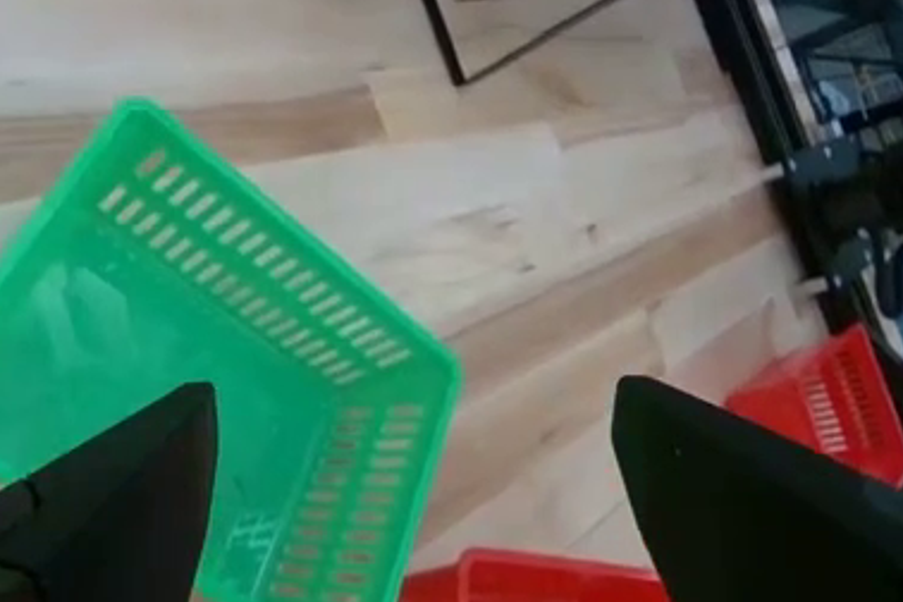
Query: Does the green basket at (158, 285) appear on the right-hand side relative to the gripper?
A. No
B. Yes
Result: A. No
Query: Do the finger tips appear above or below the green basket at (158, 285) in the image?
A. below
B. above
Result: A. below
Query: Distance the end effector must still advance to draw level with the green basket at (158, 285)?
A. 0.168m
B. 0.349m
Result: A. 0.168m
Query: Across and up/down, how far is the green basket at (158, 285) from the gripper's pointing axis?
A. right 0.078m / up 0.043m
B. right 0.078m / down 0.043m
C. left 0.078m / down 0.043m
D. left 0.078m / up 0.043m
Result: C. left 0.078m / down 0.043m
